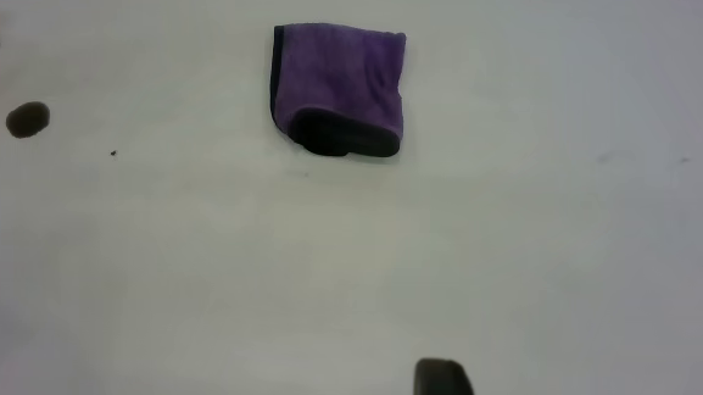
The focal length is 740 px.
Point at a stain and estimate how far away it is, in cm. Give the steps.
Position in the image: (29, 118)
Endpoints: (8, 130), (48, 109)
Size in the image = √((48 − 8)² + (130 − 109)²) = 45 px
True size ≈ 3.5 cm
Depth = focal length × true size / size in the image = 740 × 3.5 / 45 = 57.6 cm
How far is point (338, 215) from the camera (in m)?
0.541
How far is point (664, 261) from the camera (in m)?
0.514
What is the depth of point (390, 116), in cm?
56.2
